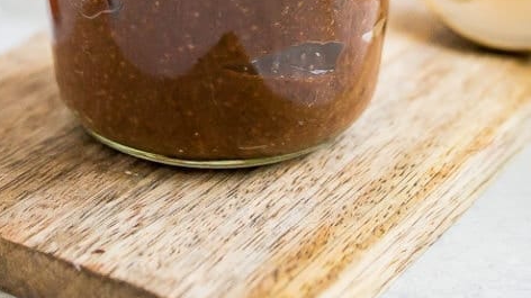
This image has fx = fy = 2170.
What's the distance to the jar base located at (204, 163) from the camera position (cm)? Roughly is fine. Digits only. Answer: 42
